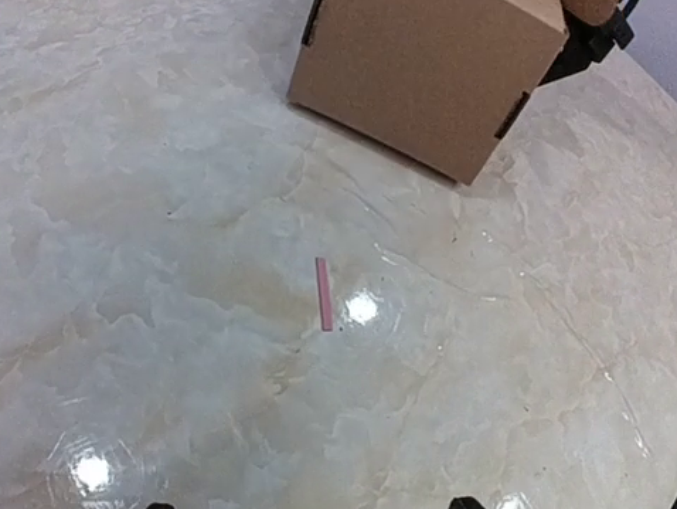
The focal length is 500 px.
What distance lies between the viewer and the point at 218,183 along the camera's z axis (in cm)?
23.0

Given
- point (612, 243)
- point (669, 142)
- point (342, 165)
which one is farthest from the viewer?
point (669, 142)

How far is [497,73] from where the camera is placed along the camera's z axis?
0.217 meters

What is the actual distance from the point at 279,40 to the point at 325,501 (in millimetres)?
271

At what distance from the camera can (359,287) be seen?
0.221m

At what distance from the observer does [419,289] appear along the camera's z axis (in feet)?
0.755

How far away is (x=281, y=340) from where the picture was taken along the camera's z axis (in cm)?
19.7

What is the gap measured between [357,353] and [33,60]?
24.8 centimetres

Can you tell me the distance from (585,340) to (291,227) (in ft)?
0.543

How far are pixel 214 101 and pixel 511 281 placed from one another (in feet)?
0.608

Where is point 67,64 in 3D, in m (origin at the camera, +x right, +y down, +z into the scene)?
(-0.156, -0.113, 0.248)

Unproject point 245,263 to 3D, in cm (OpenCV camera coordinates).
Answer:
(-3.9, 0.4, 21.1)

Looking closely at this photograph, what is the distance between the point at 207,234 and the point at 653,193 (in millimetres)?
344

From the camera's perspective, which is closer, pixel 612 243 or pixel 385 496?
pixel 385 496

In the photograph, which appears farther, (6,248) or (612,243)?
(612,243)

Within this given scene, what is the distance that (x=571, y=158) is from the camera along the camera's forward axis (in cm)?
33.3

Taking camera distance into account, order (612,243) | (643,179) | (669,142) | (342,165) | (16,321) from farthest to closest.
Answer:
(669,142), (643,179), (612,243), (342,165), (16,321)

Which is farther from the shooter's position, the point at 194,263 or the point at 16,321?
the point at 194,263

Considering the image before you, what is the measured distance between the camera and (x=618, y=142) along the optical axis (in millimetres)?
374

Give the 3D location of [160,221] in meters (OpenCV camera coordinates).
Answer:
(-0.078, -0.015, 0.210)

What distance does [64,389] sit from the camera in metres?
0.160

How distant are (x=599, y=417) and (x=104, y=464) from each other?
0.742ft

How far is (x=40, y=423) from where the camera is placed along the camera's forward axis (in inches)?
5.93
